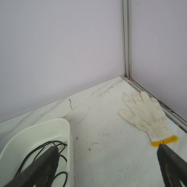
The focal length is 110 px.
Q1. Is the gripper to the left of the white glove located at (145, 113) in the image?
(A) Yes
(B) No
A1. A

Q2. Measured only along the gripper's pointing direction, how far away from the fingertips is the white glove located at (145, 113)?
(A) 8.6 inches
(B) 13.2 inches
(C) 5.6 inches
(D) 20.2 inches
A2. A

